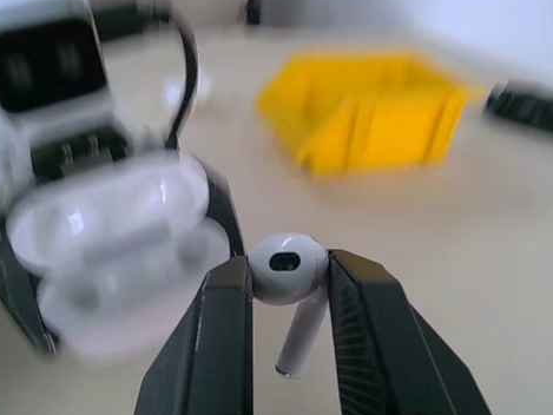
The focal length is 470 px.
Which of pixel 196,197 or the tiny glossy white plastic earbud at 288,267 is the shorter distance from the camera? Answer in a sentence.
Of pixel 196,197 and the tiny glossy white plastic earbud at 288,267, the camera is closer to the tiny glossy white plastic earbud at 288,267.

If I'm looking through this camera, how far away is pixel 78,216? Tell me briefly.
From the lens, pixel 78,216 is about 135mm away.

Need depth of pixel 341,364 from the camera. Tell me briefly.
The image puts pixel 341,364 at a depth of 82mm.

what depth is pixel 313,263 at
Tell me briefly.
The distance between the lens and pixel 313,263 is 98mm.

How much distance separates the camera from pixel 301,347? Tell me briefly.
In this image, the depth of pixel 301,347 is roughly 111mm.

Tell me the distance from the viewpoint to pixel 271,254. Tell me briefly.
Looking through the camera, pixel 271,254 is about 98mm away.

